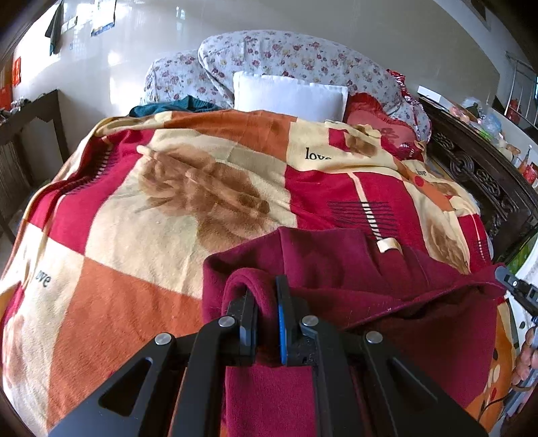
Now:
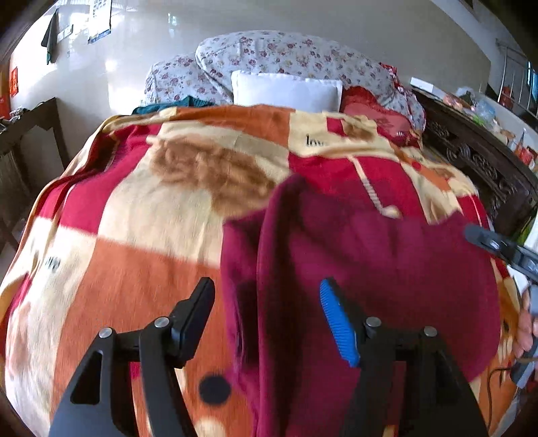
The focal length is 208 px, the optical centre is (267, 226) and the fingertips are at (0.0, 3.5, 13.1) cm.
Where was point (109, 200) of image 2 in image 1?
[97, 216]
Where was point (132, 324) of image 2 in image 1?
[120, 348]
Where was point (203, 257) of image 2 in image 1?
[188, 288]
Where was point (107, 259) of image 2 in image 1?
[95, 281]
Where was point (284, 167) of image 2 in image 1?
[280, 184]
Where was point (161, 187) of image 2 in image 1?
[148, 206]
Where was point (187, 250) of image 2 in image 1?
[171, 280]
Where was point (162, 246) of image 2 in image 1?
[147, 274]
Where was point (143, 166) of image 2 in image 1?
[132, 179]
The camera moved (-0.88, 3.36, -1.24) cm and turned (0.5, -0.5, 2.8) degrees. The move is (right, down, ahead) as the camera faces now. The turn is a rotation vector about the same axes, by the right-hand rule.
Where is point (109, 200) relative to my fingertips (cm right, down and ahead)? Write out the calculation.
Same point in image 1: (97, 216)
Lens distortion: too large to triangulate
Depth by eye ≈ 20.0 cm
Right of the camera ≈ -19.7 cm
Down from the camera ≈ -3.3 cm
Offset = (right, down, depth) - fingertips = (-19.7, -3.3, 20.0) - (0.0, 3.5, 13.1) = (-19.7, -6.8, 6.9) cm
Between the fingers? no
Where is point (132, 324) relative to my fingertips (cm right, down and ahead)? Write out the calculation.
Same point in image 1: (120, 348)
Lens distortion: too large to triangulate
Depth by eye ≈ 14.9 cm
Right of the camera ≈ -12.8 cm
Down from the camera ≈ 9.2 cm
Offset = (right, down, depth) - fingertips = (-12.8, 9.2, 14.9) - (0.0, 3.5, 13.1) = (-12.8, 5.7, 1.8) cm
Between the fingers? no
